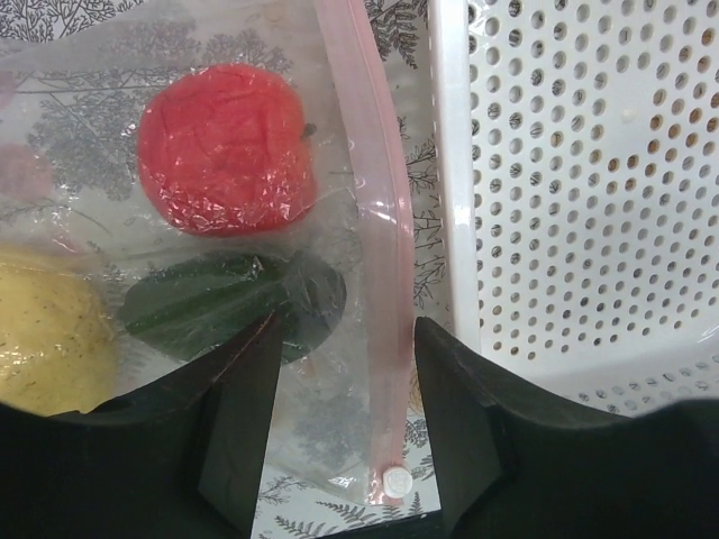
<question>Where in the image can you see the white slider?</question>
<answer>column 393, row 481</answer>
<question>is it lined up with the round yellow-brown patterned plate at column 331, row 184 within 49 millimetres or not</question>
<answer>not in frame</answer>
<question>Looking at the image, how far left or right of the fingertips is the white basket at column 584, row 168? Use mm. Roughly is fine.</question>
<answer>right: 121 millimetres</answer>
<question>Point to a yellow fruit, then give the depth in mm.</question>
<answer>column 45, row 337, 162 millimetres</answer>
